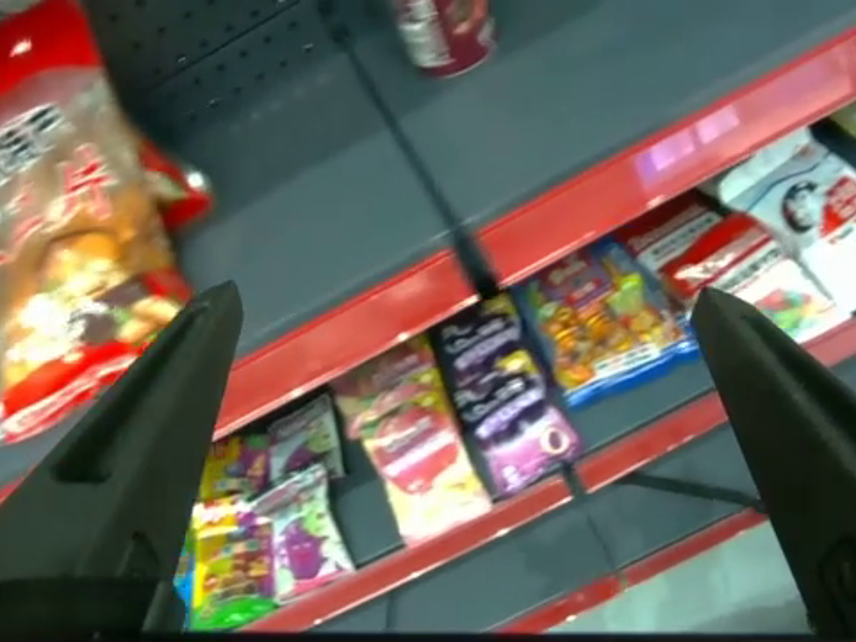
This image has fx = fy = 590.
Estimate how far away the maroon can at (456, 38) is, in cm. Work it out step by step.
Actual size ≈ 6.8 cm
Edges: (403, 38), (494, 38)
Size in pixels = 494 − 403 = 91 px
Distance from the camera = focal length × actual size / size in pixels = 590 × 6.8 / 91 = 44.1 cm
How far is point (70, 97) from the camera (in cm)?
39.1
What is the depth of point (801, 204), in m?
0.694
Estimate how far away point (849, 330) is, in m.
0.659
